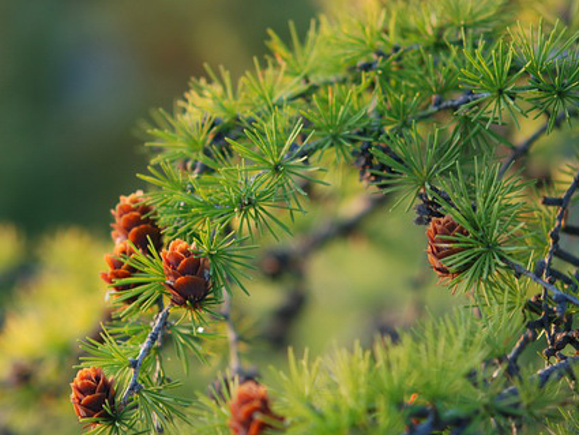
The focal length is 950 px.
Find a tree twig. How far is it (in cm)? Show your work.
Location: (143, 355)
Endpoints: (120, 411), (168, 306)
Apparent size = sqrt((168 - 120)**2 + (411 - 306)**2) = 115 px
Physical size ~ 3.8 cm
Distance from the camera = focal length * physical size / apparent size = 950 * 3.8 / 115 = 31.4 cm
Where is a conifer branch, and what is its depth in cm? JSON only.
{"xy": [567, 202], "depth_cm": 32.0}
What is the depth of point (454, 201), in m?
0.31
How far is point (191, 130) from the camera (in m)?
0.35
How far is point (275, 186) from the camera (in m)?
0.32
